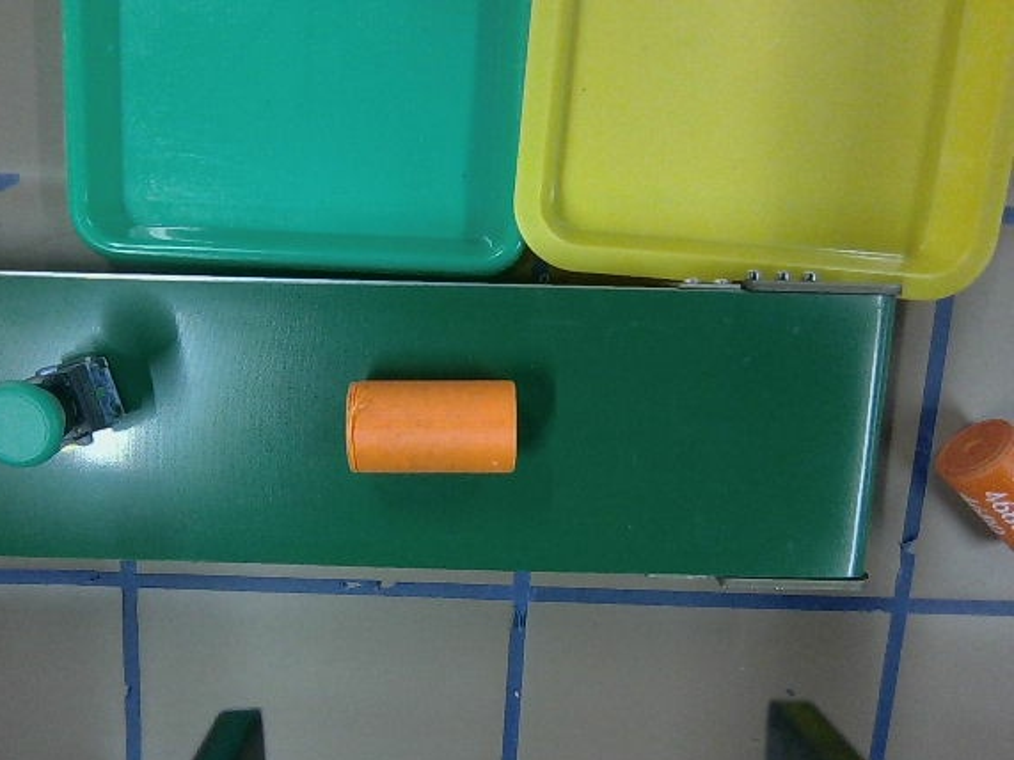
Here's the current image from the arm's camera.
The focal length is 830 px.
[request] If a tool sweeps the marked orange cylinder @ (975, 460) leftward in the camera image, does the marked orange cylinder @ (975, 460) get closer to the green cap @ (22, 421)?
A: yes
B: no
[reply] A
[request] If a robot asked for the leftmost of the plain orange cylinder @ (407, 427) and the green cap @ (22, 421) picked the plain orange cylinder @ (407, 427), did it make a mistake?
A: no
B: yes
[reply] B
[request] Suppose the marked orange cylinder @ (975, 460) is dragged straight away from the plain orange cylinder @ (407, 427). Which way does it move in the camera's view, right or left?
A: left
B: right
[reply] B
